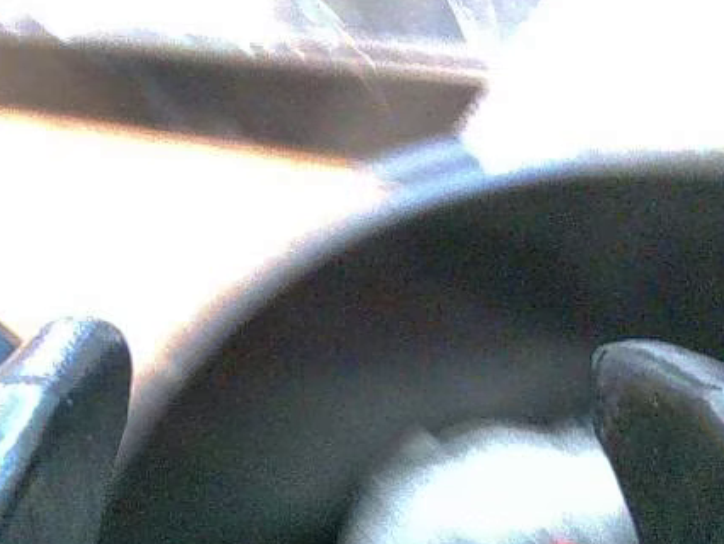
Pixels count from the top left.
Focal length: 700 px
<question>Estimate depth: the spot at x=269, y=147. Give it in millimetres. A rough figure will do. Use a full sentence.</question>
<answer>The distance between the lens and the spot at x=269, y=147 is 531 millimetres.</answer>
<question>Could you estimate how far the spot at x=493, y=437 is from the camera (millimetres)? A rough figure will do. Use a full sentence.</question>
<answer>The depth of the spot at x=493, y=437 is 325 millimetres.</answer>
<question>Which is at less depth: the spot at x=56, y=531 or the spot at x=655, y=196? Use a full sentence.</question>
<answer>Of the spot at x=56, y=531 and the spot at x=655, y=196, the shallower in depth is the spot at x=56, y=531.</answer>
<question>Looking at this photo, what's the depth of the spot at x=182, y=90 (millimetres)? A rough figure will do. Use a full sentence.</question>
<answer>The camera's distance to the spot at x=182, y=90 comes out to 528 millimetres.</answer>
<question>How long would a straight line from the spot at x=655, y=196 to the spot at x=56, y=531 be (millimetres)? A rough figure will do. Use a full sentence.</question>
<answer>The distance separating the spot at x=655, y=196 and the spot at x=56, y=531 is roughly 212 millimetres.</answer>
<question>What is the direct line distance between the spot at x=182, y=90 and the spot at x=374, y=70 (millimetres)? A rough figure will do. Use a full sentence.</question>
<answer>The spot at x=182, y=90 and the spot at x=374, y=70 are 156 millimetres apart.</answer>
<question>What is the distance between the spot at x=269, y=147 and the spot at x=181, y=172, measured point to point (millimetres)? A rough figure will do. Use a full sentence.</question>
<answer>A straight line from the spot at x=269, y=147 to the spot at x=181, y=172 would be 100 millimetres long.</answer>
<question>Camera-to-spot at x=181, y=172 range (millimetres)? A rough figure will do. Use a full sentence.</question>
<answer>The spot at x=181, y=172 appears at a camera distance of 585 millimetres.</answer>
